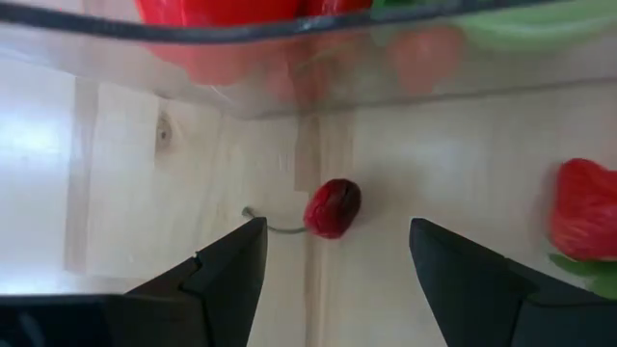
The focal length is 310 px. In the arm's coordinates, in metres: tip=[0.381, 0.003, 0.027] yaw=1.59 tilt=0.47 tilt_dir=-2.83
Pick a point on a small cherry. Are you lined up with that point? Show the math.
Small cherry: pixel (333, 207)
Spot straight below the gripper: (340, 230)
Offset right in the image ≈ -0.003 m
Offset up in the image ≈ 0.008 m
Image right, in the arm's axes = (cos(yaw), sin(yaw)) = (cos(1.59), sin(1.59)) = (-0.019, 1.000)
Image up, in the arm's axes = (-sin(yaw), cos(yaw)) = (-1.000, -0.019)
Move = offset right × image right + offset up × image up = -0.003 × (-0.019, 1.000) + 0.008 × (-1.000, -0.019) = (-0.008, -0.003) m
Goal = tip + move = (0.381, 0.003) + (-0.008, -0.003) = (0.373, 0.000) m
Distance to move = √((-0.008)² + (-0.003)²) = 0.009 m
Lined up (within 0.02 m)? 0.009 < 0.02, so yes
